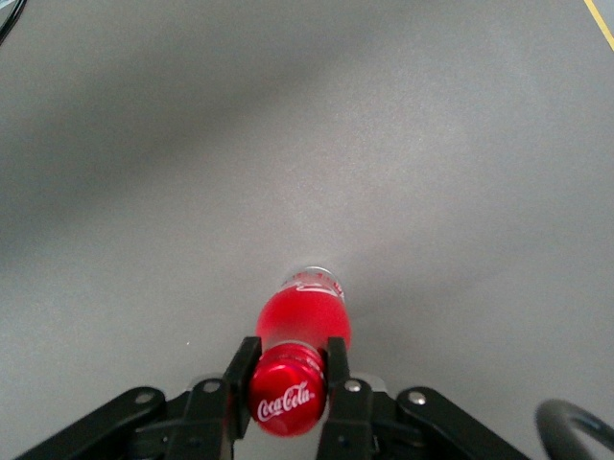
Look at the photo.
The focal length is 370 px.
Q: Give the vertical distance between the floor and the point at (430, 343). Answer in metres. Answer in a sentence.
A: It's 0.000 meters up.
